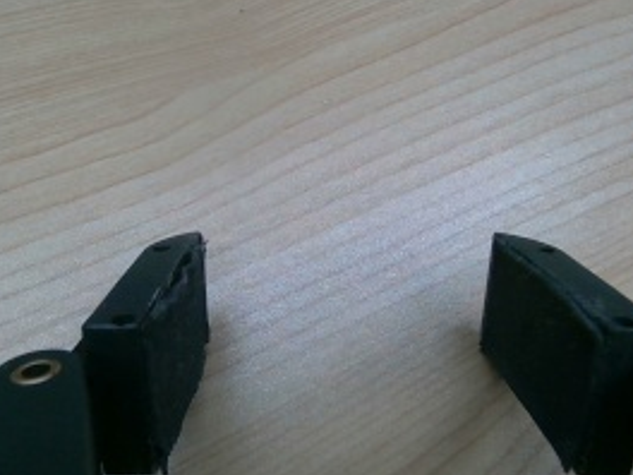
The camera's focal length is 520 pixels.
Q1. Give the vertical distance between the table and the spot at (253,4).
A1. It's 0.0 inches up.

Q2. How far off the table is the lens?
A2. The camera is at 4.0 inches.

